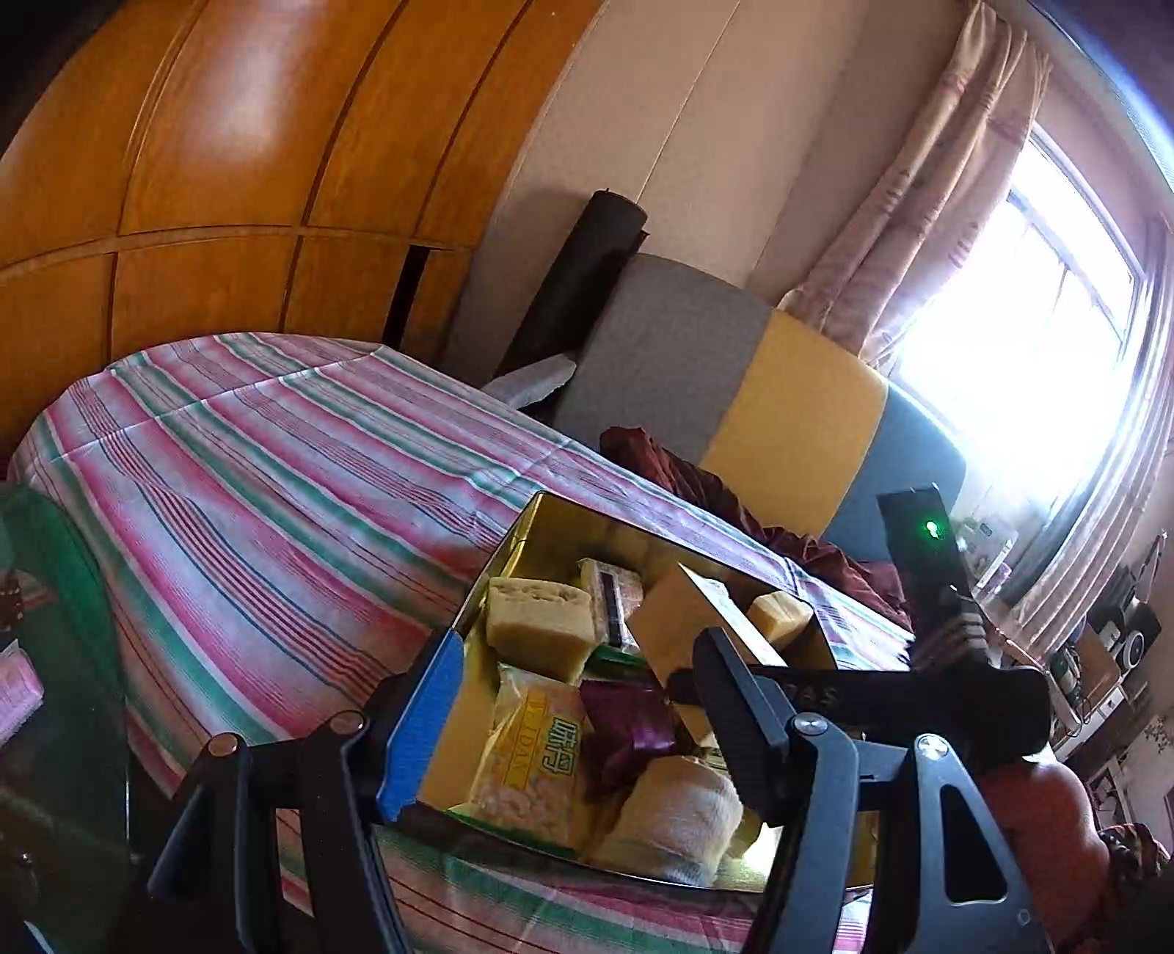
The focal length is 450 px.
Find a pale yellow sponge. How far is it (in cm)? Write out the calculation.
Location: (539, 624)
Edge pixels: (484, 607), (597, 644)
Span in pixels = √((597 - 484)² + (644 - 607)²) = 119 px
Physical span ≈ 7.1 cm
Distance = focal length · physical span / span in pixels = 450 · 7.1 / 119 = 26.8 cm
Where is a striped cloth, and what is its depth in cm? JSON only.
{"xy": [293, 470], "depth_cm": 33.7}
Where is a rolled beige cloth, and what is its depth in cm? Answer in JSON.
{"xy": [676, 817], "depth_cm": 16.0}
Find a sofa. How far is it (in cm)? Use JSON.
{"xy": [734, 396], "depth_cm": 101.0}
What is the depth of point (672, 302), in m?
1.001
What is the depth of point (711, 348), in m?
1.000
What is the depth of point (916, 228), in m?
0.770
